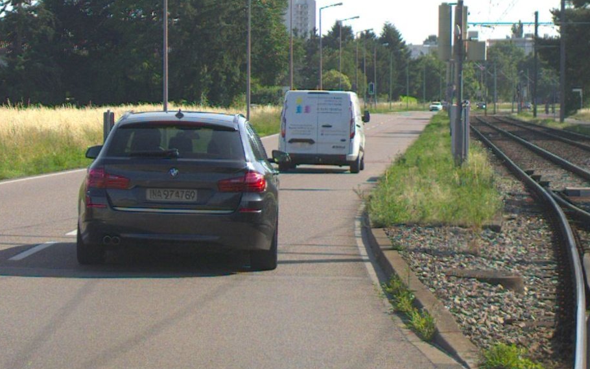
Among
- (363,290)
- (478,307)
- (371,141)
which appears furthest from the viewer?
(371,141)

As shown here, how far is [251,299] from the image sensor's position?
17.7m

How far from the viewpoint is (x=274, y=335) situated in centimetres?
1471

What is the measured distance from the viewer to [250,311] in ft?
54.4

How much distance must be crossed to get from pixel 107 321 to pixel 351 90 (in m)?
37.6

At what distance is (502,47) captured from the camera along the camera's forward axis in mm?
44207

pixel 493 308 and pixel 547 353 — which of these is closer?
pixel 547 353

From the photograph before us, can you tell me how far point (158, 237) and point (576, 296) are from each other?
3.76m

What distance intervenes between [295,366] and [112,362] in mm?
1067

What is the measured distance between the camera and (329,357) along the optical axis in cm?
1339

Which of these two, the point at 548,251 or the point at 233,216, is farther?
the point at 548,251

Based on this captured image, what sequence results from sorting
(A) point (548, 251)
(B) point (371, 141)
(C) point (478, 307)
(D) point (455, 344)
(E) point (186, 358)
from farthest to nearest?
(B) point (371, 141)
(A) point (548, 251)
(C) point (478, 307)
(D) point (455, 344)
(E) point (186, 358)

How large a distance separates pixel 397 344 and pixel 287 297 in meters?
3.53

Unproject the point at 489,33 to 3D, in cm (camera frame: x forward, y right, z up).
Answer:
(4419, 384, 298)

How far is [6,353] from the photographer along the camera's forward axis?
13.1 m

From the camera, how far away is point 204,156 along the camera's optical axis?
19.4m

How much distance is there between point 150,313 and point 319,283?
3629 mm

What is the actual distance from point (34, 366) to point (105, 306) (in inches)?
161

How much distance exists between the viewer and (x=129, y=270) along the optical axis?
2032cm

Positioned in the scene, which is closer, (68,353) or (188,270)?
(68,353)

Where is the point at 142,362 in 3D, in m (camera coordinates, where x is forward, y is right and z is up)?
(12.68, -0.87, -1.01)

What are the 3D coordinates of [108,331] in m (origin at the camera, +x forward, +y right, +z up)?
(14.52, -1.22, -0.96)

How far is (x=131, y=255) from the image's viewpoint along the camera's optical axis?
20251mm
